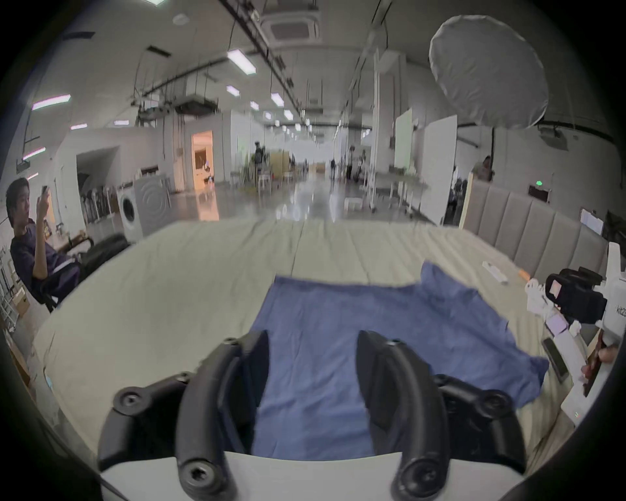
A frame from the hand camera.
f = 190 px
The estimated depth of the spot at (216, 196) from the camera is 183.6 in.
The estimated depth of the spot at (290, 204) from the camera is 142.0 in.
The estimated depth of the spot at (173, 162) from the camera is 202.9 in.
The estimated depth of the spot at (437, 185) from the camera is 97.5 in.
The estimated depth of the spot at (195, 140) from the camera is 218.0 in.
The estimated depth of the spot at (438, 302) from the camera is 16.2 in.
